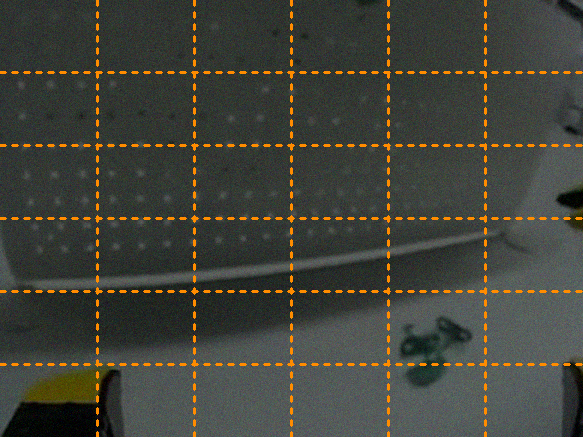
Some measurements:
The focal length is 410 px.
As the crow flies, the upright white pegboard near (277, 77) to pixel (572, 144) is 164.1 cm.
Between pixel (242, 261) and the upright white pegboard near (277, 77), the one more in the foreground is the upright white pegboard near (277, 77).
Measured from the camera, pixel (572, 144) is 142.7 cm away.
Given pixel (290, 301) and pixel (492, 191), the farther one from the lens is pixel (492, 191).
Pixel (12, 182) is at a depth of 28.9 cm.
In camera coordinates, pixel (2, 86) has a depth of 24.5 cm.
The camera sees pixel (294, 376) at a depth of 34.1 cm.
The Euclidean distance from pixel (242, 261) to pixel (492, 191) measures 37.6 cm.
